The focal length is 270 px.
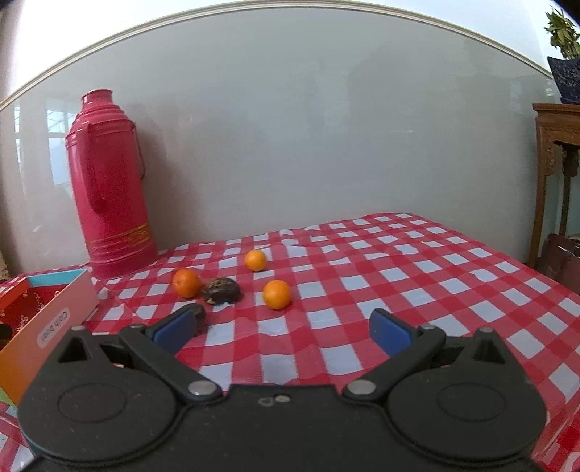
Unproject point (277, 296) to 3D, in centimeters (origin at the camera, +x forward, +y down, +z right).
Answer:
(28.4, 5.2, -0.6)

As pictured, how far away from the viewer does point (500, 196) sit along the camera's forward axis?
636 millimetres

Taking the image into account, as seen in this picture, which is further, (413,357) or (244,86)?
(244,86)

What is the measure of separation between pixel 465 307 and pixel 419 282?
0.245 ft

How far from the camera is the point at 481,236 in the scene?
26.24 inches

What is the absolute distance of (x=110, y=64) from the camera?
42.9 centimetres

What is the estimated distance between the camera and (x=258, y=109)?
0.514 meters

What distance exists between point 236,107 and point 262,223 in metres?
0.259

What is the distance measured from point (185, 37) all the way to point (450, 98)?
2.205 feet

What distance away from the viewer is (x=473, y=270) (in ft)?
0.977

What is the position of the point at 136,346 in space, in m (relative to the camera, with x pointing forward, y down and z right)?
(0.072, 0.031, -0.046)

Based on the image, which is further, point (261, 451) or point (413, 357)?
point (413, 357)

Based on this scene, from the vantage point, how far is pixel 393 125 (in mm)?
549

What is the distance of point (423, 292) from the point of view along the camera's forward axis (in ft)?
0.916

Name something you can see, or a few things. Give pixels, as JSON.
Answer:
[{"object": "carved wooden stand", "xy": [557, 129]}]

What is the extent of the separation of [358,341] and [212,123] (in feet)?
1.626

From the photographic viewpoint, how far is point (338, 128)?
1.779ft

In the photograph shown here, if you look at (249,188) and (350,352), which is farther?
(249,188)
